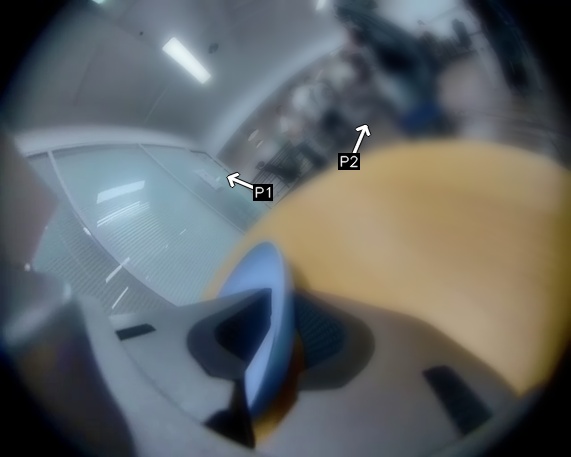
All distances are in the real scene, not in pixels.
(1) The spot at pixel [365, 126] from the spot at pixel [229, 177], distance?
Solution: roughly 11 feet
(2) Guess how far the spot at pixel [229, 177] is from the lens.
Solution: roughly 9 feet
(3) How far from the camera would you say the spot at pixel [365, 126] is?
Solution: roughly 8 feet
